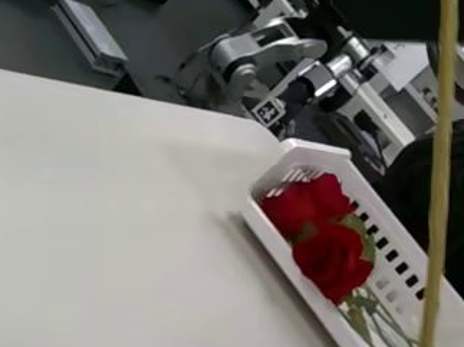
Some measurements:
The red bloom at column 333, row 260 measures 78 mm across.
